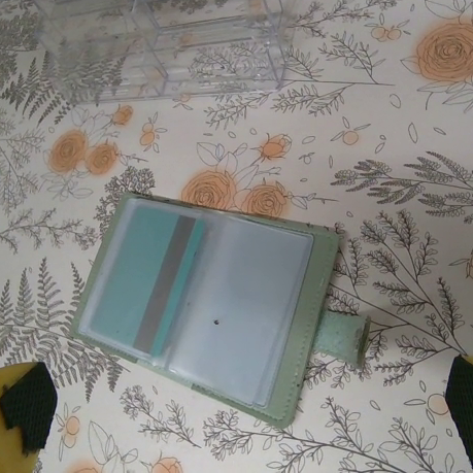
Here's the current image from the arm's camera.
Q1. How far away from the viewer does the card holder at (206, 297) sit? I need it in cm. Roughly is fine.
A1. 23

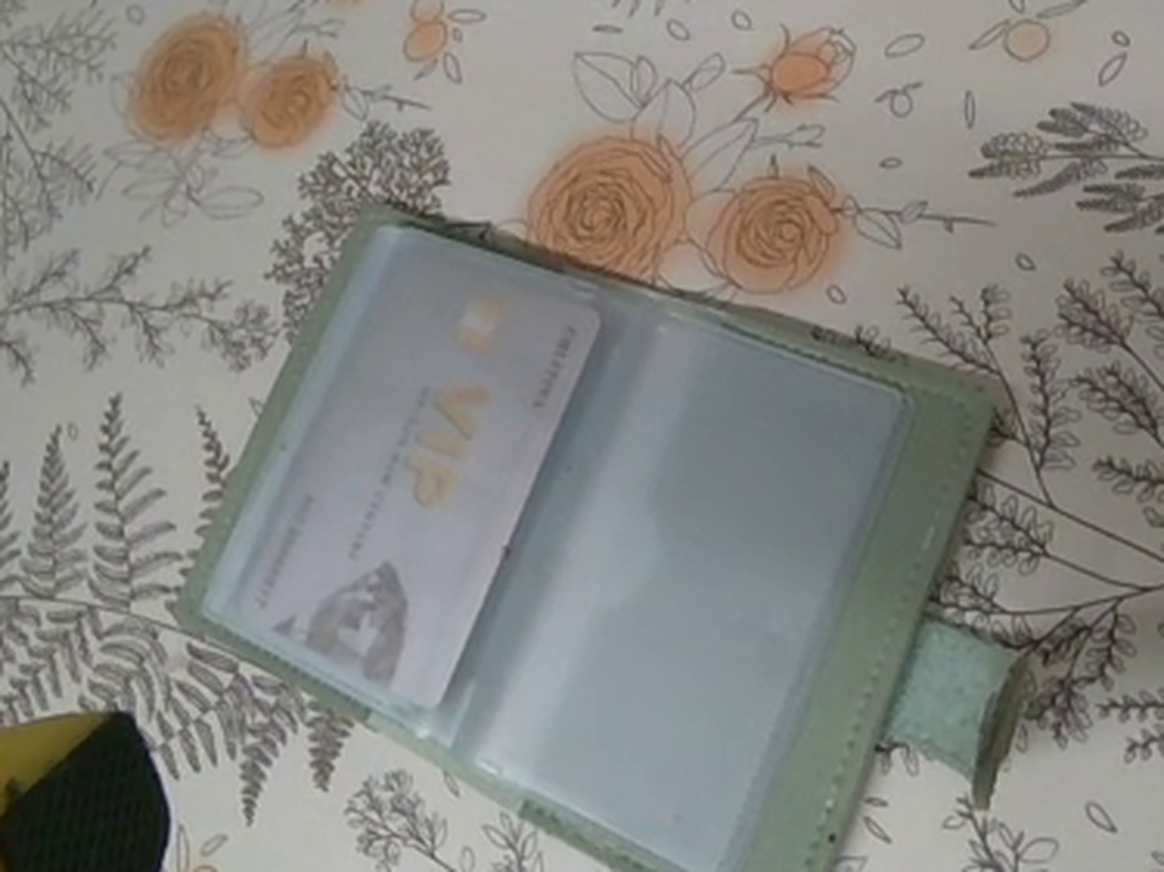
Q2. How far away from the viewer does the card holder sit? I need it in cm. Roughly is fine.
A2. 23

